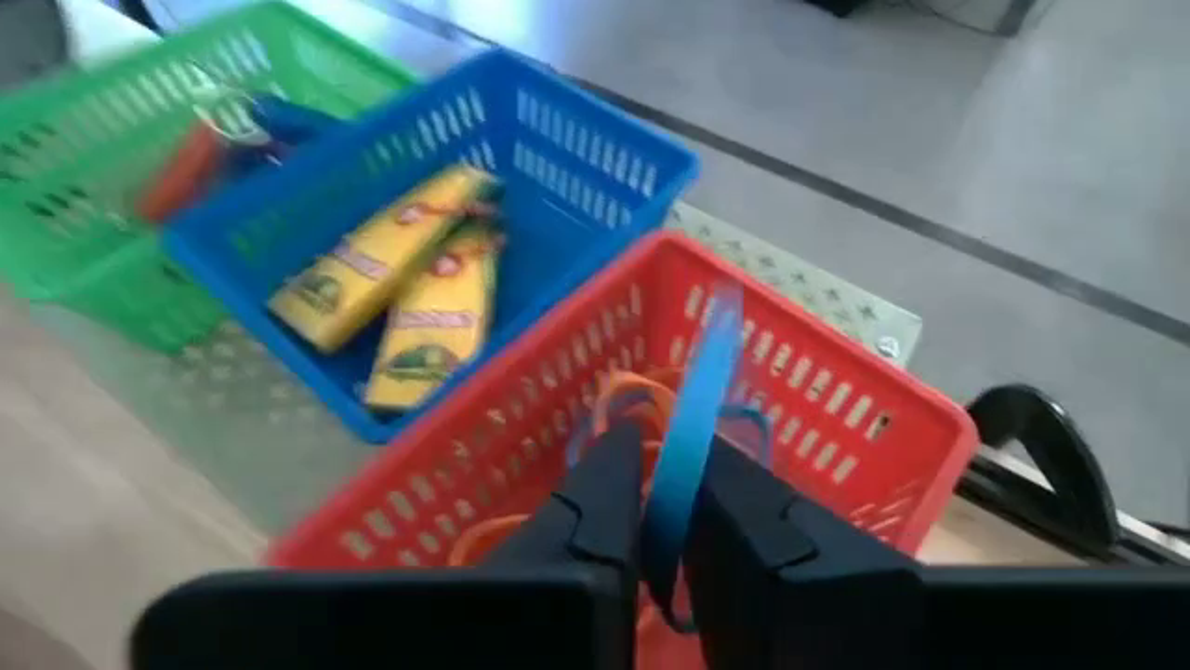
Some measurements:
1. When the red basket at column 874, row 438 is moved to the yellow packet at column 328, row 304, does it go right or left in the photo?
Left
2. From what you can see on screen, is the yellow packet up or down from the red basket at column 874, row 438?
Up
